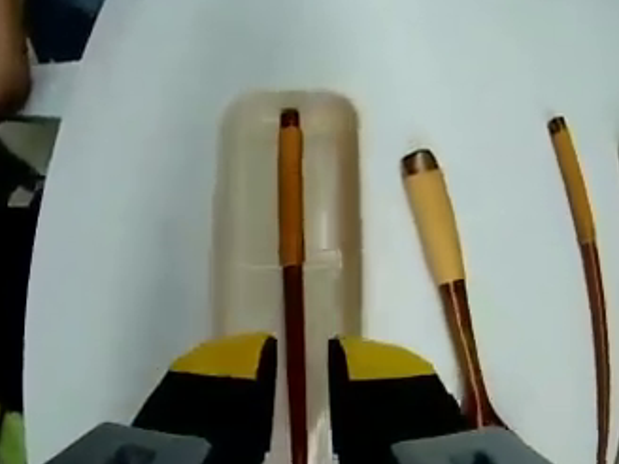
Question: What's the camera depth reading for the chopstick at pixel 291,270 in m?
Answer: 0.148

Question: Depth reading at the cutlery case at pixel 244,195 in m?
Answer: 0.157

Question: Judging from the image, how far is the spoon at pixel 440,263 from the cutlery case at pixel 244,195 in m?
Answer: 0.082

Question: Estimate, in the real 3D scene, the distance from point 448,255 to the chopstick at pixel 291,270. (Unit: m)
Answer: 0.061

Question: what depth is the spoon at pixel 440,263 at
(Unit: m)
Answer: 0.151

Question: please estimate depth for point 448,255
(Unit: m)
Answer: 0.151

Question: How much distance separates the camera from point 301,246 in m?
Answer: 0.149

